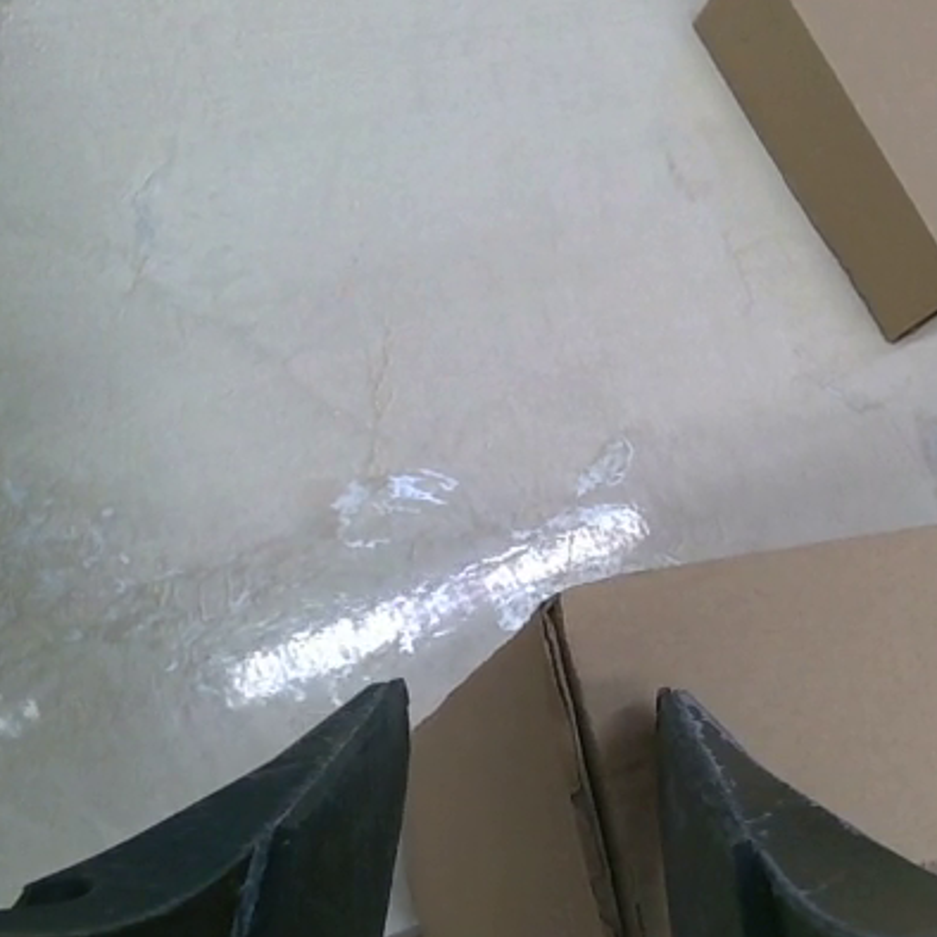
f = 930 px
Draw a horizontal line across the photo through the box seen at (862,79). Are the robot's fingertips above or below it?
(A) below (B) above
(A)
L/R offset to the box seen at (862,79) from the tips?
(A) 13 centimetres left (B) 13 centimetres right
(B)
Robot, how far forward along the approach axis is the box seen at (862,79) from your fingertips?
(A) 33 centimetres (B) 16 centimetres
(A)
